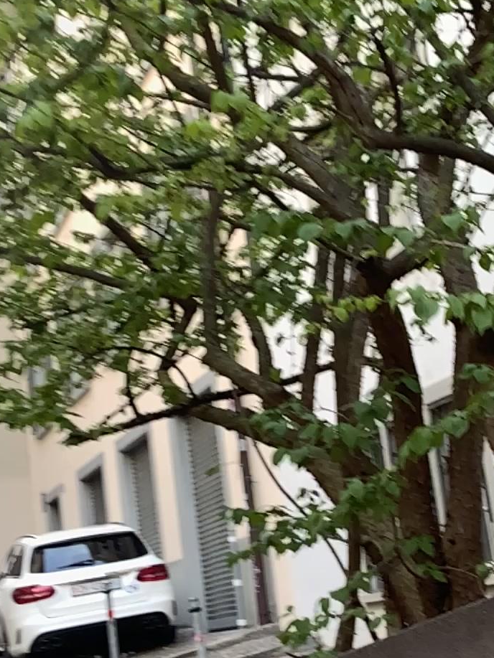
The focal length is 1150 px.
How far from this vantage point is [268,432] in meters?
2.44

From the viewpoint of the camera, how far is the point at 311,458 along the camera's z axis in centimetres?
239

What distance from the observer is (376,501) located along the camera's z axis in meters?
2.15

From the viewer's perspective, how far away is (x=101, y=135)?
8.63 ft
